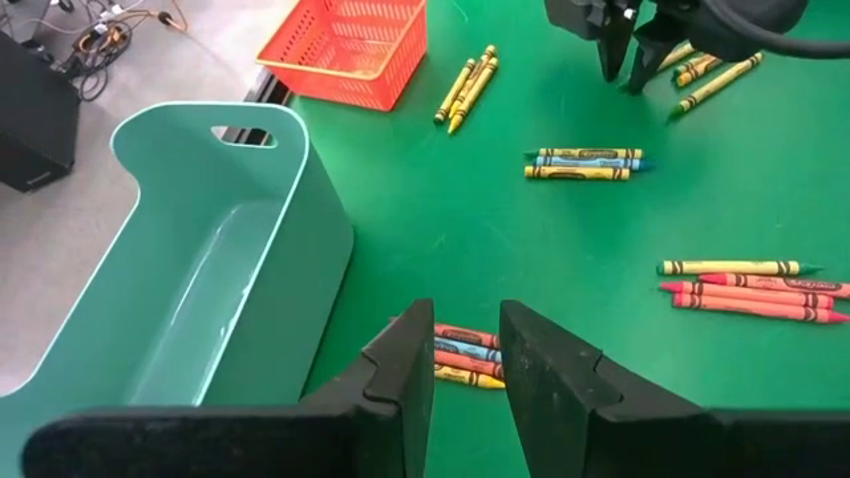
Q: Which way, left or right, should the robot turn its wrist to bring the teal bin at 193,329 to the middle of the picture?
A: Left.
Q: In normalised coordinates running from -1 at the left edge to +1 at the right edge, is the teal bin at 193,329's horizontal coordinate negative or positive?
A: Negative.
